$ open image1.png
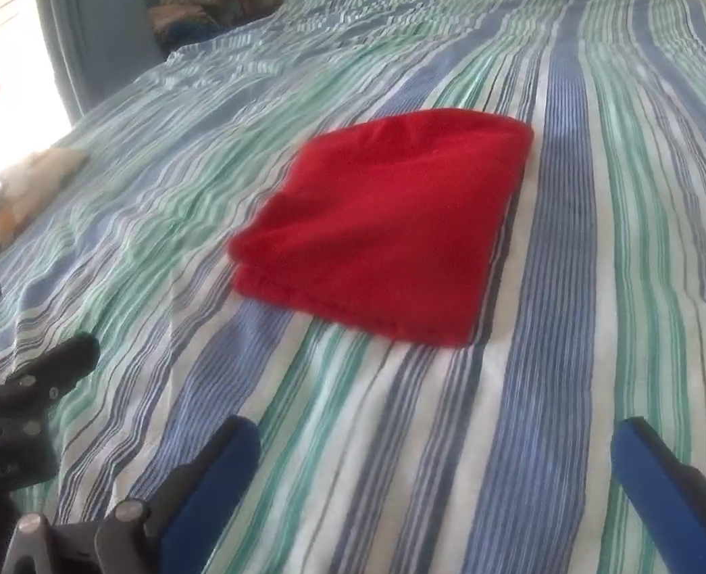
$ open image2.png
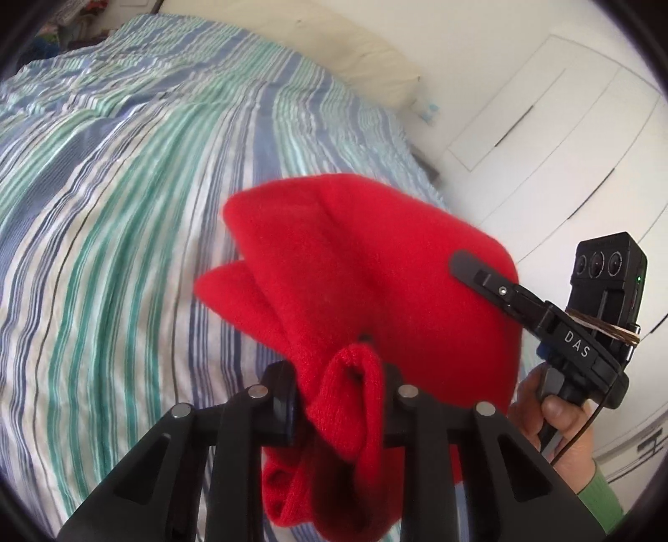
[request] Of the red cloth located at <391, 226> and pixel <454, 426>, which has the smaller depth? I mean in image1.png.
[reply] Of the red cloth located at <391, 226> and pixel <454, 426>, the camera is closer to pixel <454, 426>.
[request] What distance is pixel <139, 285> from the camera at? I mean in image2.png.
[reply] The range from the camera to pixel <139, 285> is 17 centimetres.
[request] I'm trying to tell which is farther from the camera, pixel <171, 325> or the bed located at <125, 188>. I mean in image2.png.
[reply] As for pixel <171, 325> and the bed located at <125, 188>, the farther away is the bed located at <125, 188>.
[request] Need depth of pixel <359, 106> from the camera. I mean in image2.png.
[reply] The depth of pixel <359, 106> is 109 centimetres.
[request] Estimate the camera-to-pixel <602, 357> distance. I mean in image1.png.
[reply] Pixel <602, 357> is at a depth of 21 centimetres.
